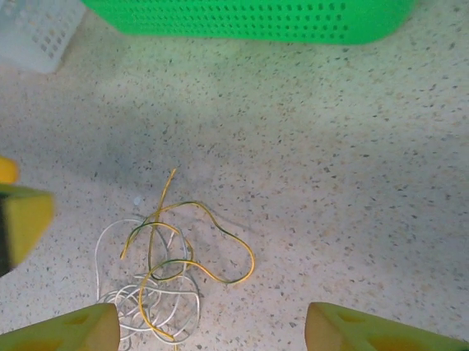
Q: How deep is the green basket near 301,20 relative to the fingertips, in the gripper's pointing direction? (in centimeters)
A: 20.4 centimeters in the pointing direction.
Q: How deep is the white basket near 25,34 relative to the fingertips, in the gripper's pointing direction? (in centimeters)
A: 32.3 centimeters in the pointing direction.
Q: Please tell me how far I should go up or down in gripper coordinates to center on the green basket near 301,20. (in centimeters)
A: Shift 8.7 centimeters up.
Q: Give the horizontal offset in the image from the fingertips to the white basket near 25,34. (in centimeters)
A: My estimate is 20.0 centimeters to the left.
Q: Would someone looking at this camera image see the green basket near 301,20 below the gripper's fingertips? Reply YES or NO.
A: NO.
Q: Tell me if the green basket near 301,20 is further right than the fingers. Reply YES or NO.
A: YES
